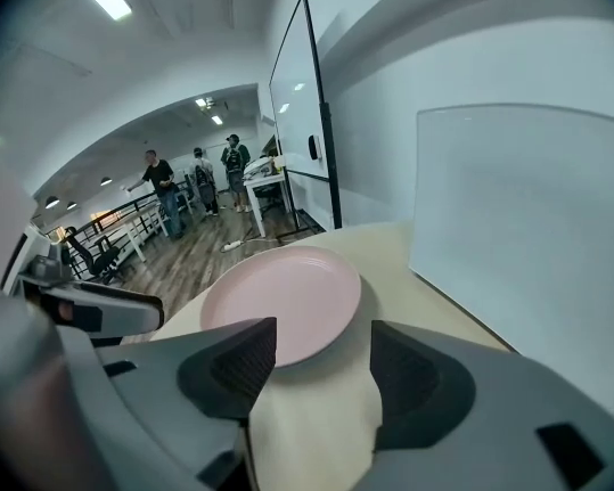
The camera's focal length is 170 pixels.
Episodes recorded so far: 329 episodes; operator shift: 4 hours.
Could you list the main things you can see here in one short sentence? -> I can see a pink plate on a pale table, two dark-tipped gripper fingers, white boards, an office chair, white tables and a few people in the background.
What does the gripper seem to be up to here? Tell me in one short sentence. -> It seems to be reaching toward a dish on the table, perhaps to pick it up.
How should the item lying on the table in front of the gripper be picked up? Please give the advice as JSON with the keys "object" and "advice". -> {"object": "pink plate", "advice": "Grip it gently by the rim and keep it level while lifting."}
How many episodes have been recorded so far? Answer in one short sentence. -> So far, 329 episodes have been recorded.
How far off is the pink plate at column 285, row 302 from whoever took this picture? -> 28.3cm
